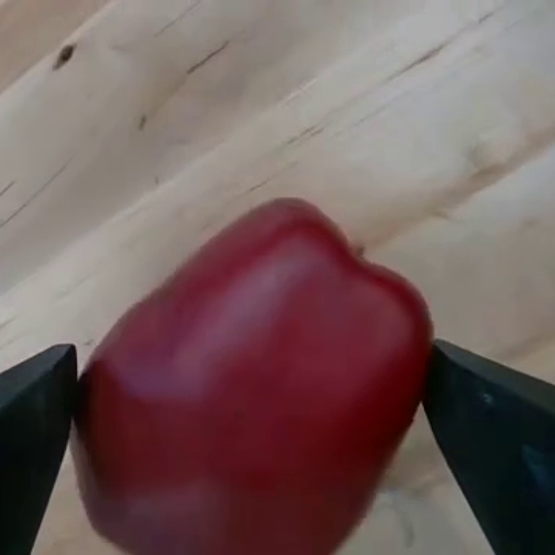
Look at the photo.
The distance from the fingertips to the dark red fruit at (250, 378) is 17 mm.
